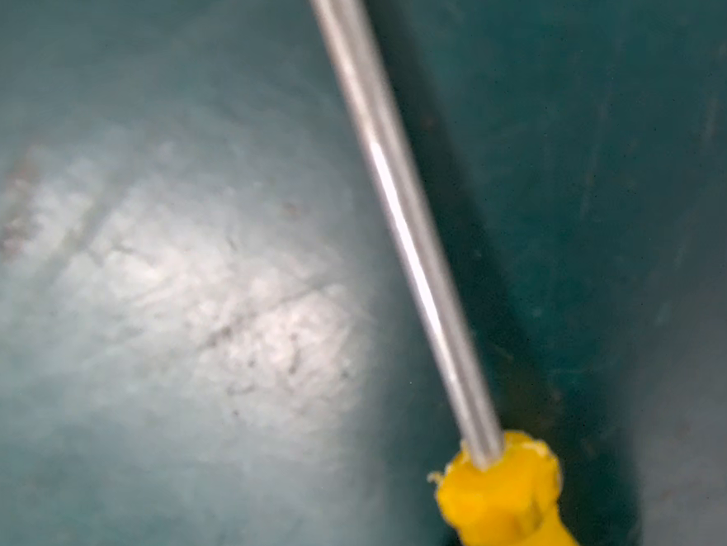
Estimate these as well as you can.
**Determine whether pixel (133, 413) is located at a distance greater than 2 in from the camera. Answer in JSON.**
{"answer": true}

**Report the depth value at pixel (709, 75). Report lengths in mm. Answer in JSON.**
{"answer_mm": 64}

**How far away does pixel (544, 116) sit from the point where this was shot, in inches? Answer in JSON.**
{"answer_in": 2.8}

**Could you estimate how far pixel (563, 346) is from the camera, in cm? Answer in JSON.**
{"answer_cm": 7.9}

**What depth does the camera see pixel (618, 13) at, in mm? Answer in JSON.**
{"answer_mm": 64}

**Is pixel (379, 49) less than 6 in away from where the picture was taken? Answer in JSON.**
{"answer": true}

